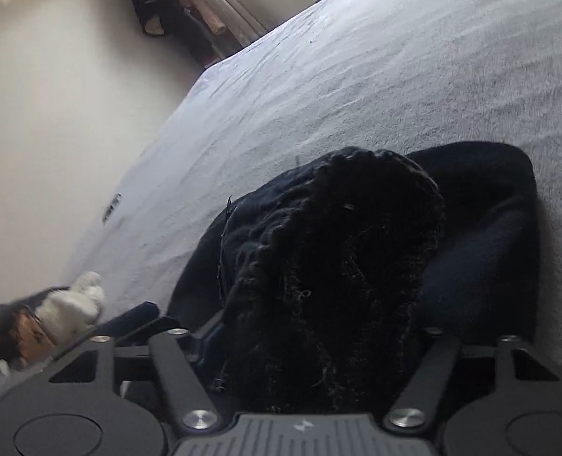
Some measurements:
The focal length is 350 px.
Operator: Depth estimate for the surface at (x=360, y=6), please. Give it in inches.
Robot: ~30.3 inches
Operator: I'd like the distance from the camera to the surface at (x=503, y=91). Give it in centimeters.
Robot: ~23.8 centimeters
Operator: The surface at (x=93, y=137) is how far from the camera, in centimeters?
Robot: ~182.1 centimeters
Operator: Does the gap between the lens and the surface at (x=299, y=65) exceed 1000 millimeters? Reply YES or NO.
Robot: NO
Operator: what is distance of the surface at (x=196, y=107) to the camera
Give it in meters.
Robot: ~1.226 meters
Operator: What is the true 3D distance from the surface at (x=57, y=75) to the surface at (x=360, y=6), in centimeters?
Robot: ~183.4 centimeters
